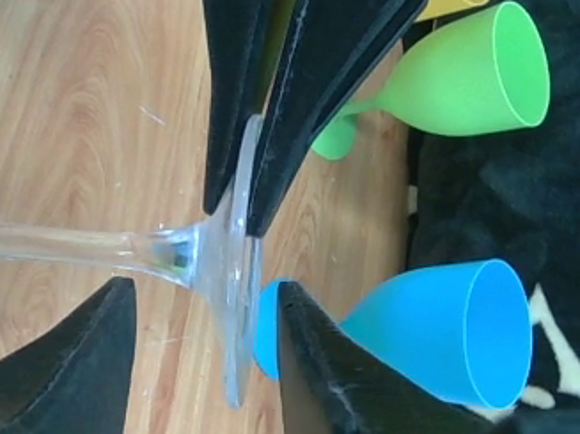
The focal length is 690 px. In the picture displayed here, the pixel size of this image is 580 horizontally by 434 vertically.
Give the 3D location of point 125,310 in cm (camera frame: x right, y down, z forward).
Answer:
(-3.2, 1.8, 13.1)

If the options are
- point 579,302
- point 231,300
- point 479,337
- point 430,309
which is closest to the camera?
point 231,300

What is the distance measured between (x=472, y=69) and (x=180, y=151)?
0.640ft

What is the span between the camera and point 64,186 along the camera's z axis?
38.7cm

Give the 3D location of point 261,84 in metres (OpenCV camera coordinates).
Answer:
(-0.006, -0.029, 0.148)

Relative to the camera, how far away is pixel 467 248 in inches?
21.19

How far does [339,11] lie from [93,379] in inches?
3.06

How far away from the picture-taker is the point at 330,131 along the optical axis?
0.57 m

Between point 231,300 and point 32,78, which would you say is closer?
point 231,300

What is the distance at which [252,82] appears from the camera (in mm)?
145

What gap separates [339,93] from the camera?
0.521ft

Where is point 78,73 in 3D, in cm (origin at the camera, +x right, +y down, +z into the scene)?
(-12.6, -8.6, 40.1)

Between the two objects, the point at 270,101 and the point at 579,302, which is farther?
the point at 579,302

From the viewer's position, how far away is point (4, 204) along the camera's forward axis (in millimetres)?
359

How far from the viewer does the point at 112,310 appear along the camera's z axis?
0.12 metres

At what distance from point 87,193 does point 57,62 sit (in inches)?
3.09

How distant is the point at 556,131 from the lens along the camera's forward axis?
515mm

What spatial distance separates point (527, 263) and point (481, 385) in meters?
0.13

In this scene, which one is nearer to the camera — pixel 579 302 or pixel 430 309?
pixel 430 309

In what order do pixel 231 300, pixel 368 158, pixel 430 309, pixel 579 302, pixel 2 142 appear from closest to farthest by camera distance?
pixel 231 300, pixel 2 142, pixel 430 309, pixel 579 302, pixel 368 158

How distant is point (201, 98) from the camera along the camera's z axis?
0.47 m

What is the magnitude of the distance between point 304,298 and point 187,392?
0.33 metres

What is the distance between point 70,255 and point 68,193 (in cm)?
23.9
